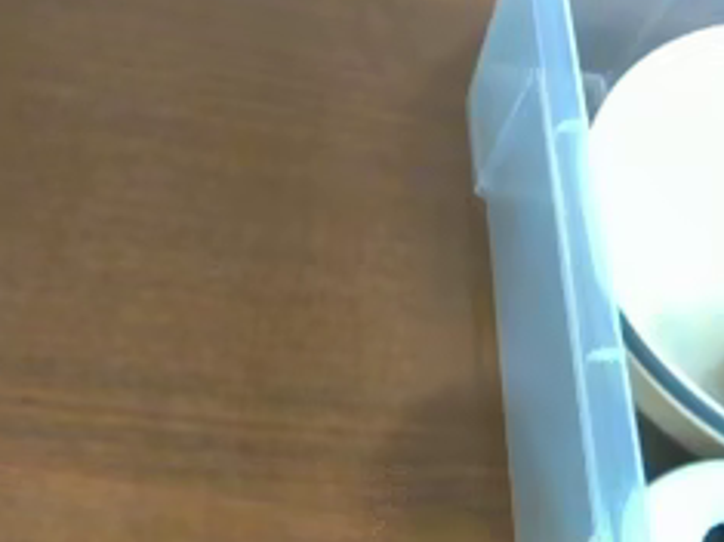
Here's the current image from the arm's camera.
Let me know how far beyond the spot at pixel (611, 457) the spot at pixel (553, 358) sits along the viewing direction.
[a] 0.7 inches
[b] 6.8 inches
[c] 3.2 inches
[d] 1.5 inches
c
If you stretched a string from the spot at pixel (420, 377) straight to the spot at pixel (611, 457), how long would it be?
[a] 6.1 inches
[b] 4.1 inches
a
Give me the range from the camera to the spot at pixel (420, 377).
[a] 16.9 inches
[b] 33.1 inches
a
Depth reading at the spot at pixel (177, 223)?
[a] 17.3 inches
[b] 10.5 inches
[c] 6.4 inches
a
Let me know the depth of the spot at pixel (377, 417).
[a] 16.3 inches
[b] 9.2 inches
a
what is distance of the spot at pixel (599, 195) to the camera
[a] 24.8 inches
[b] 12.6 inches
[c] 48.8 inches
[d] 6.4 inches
b
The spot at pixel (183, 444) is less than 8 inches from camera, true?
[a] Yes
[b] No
b
